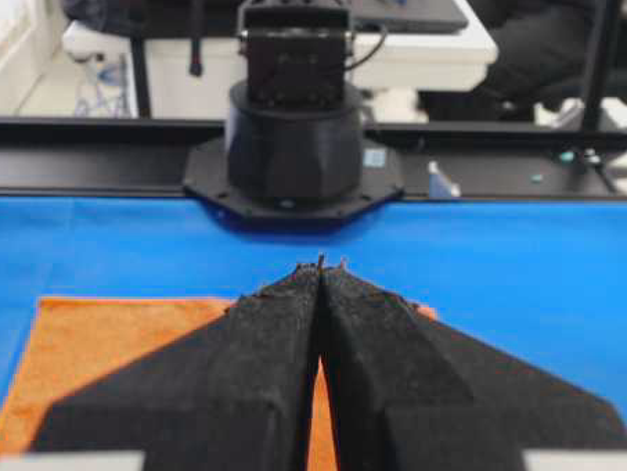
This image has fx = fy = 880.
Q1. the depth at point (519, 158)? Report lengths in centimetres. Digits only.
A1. 92.6

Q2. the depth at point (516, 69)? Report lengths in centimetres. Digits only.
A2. 186.0

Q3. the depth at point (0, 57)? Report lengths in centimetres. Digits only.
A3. 293.6

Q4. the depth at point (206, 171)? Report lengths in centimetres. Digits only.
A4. 84.6

